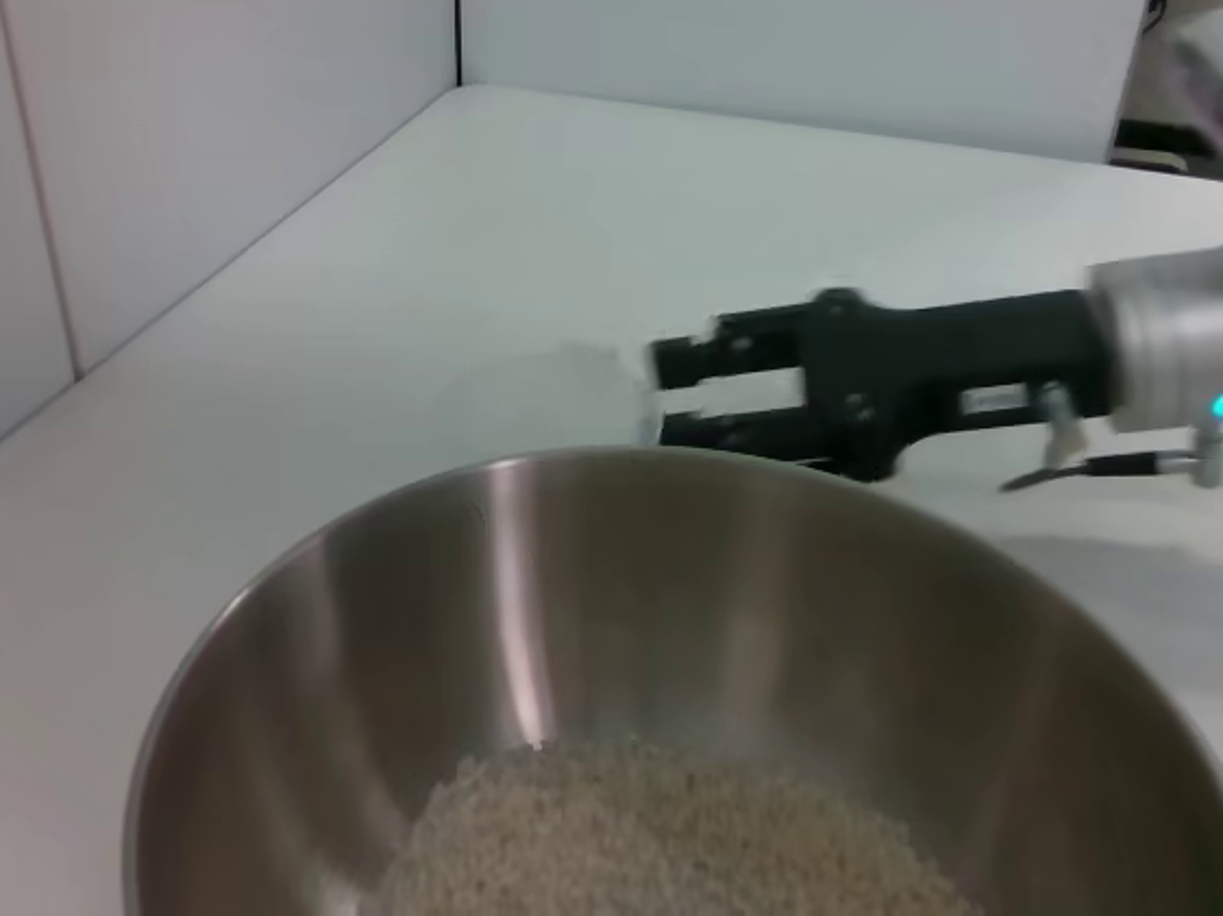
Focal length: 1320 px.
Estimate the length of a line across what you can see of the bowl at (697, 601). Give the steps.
Physical size ≈ 22.0 cm
Edge pixels: (173, 682), (1150, 682)
Size in the image = 1150 - 173 = 977 px
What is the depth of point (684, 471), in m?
0.374
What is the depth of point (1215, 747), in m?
0.393
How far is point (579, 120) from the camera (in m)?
0.815
